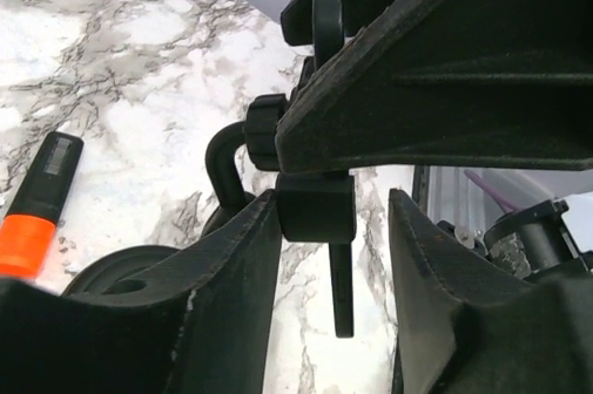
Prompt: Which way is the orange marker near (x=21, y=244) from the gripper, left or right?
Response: Left.

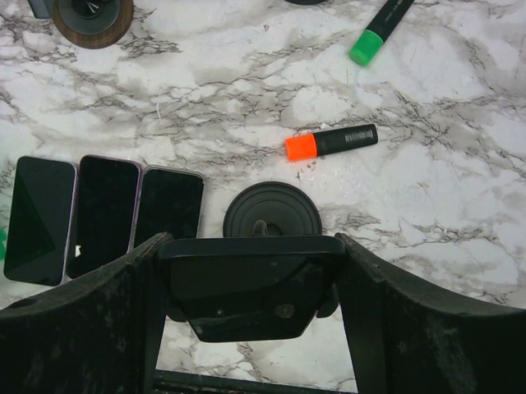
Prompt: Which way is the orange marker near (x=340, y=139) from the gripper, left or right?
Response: Right.

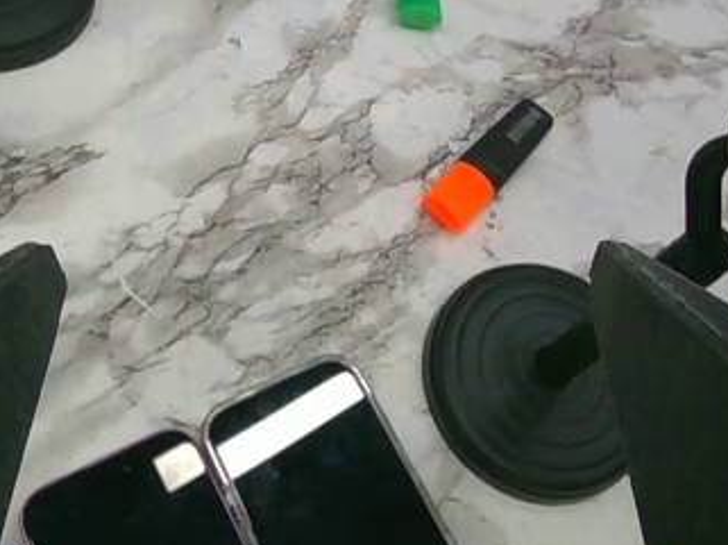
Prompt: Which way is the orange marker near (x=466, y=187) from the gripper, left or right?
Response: Right.

